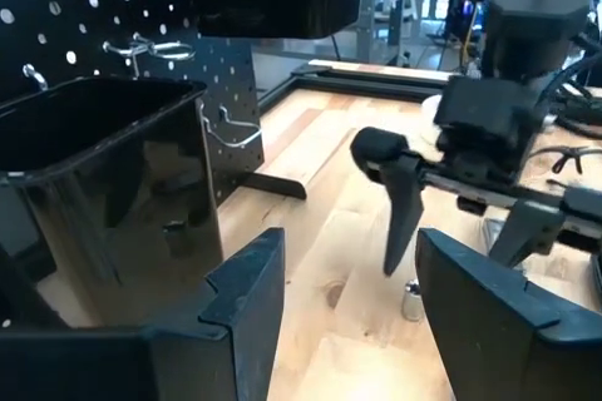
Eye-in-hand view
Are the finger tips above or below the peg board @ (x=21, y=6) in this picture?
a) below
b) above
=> a)
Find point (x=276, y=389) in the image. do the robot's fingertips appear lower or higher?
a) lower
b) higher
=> b)
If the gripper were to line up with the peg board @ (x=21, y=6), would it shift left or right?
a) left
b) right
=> a)
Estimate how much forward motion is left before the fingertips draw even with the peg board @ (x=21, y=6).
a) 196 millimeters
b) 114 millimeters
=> b)
